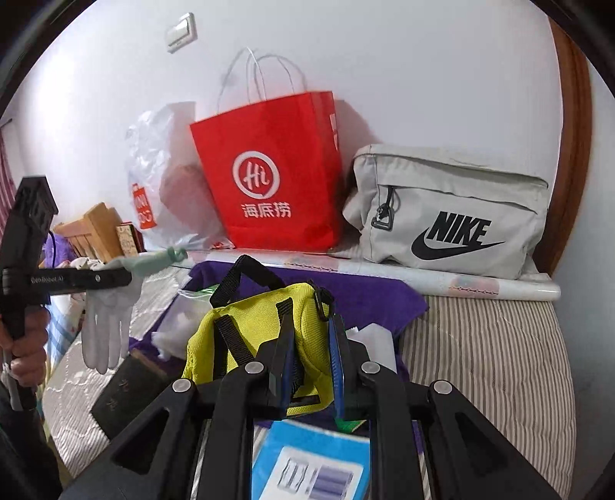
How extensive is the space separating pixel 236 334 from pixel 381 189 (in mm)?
280

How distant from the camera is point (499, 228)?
0.829ft

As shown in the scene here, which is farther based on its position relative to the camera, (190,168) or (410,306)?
(190,168)

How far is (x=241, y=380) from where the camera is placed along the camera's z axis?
70 millimetres

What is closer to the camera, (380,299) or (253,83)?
(380,299)

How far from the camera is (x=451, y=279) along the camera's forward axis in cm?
29.1

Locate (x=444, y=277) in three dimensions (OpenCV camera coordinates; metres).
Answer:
(0.185, 0.022, 0.295)

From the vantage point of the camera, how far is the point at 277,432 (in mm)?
156

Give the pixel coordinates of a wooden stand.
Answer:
(94, 226)

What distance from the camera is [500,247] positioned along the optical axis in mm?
260

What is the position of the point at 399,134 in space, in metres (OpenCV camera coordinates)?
(0.152, -0.226, 0.354)

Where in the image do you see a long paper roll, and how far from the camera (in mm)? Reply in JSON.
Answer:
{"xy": [423, 274], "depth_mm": 306}

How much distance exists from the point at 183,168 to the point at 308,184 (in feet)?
0.842

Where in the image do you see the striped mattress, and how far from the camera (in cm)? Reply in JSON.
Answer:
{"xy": [492, 346], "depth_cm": 23.1}

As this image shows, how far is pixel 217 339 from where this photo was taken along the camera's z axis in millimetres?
135

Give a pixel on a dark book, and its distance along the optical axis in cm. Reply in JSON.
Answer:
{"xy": [131, 389], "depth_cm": 18.1}

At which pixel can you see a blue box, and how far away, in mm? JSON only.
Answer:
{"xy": [308, 465], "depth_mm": 130}

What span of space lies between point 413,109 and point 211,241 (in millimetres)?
468

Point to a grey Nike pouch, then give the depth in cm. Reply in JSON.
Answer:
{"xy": [454, 215], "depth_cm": 27.4}

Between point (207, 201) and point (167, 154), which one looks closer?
point (167, 154)

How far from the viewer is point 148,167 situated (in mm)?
354

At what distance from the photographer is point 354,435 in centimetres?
14.8

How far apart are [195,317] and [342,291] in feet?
0.679
